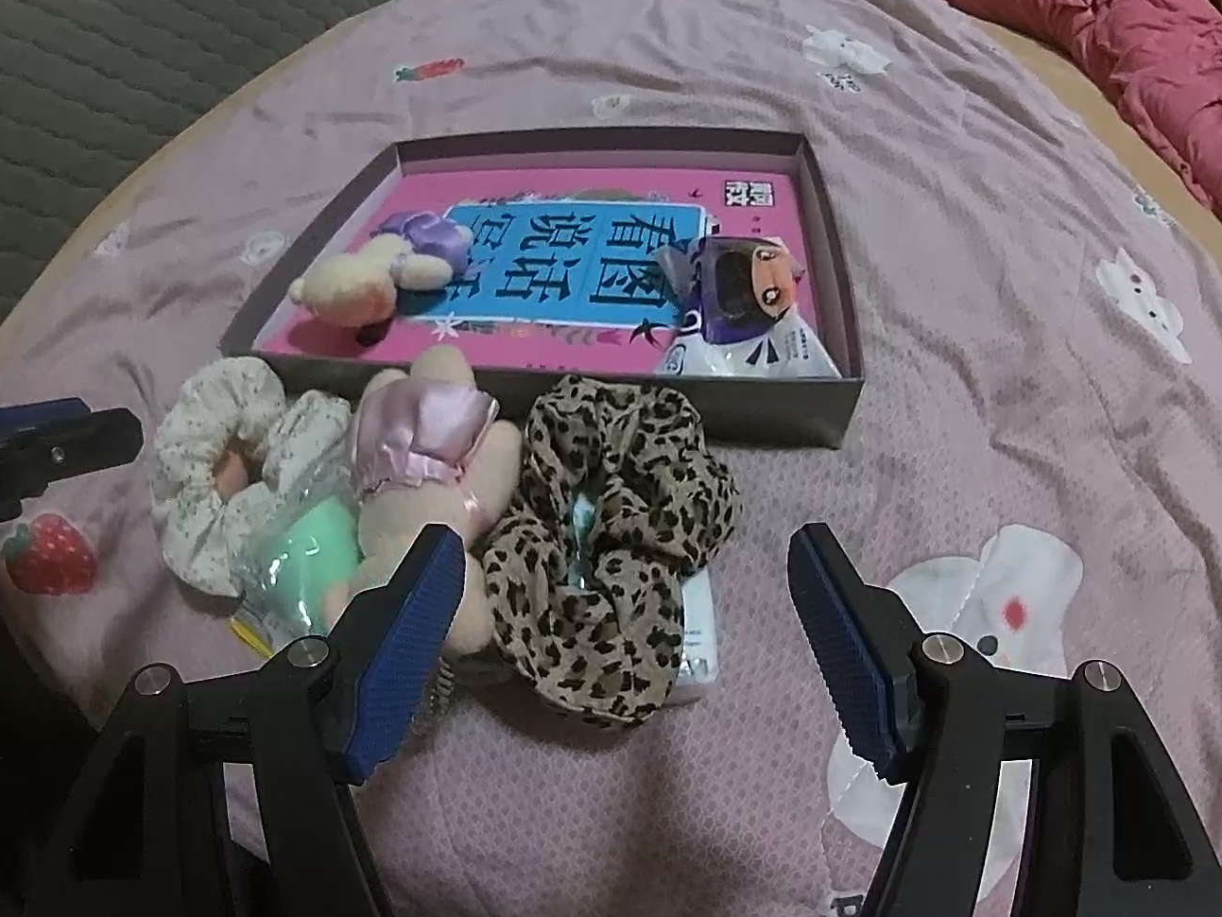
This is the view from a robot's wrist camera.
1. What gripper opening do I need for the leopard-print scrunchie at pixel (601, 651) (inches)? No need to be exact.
2 in
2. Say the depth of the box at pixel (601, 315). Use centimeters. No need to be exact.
Looks like 29 cm.
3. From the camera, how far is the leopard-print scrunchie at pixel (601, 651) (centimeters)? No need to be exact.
That's 15 cm.
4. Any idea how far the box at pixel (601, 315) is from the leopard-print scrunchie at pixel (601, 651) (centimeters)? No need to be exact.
Around 17 cm.
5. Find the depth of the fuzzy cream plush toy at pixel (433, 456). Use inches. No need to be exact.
Roughly 7 in.
